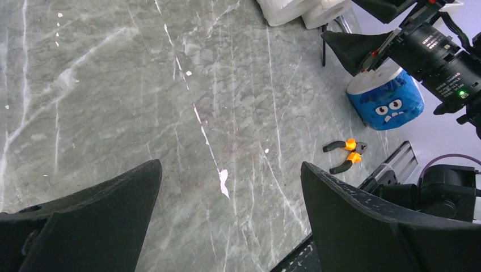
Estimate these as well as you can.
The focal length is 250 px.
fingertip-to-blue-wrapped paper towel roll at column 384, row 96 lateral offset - Right: 27.5 centimeters.
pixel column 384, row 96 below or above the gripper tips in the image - Above.
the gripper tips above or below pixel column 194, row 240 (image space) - Above.
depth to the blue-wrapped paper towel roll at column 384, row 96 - 45.6 centimeters.
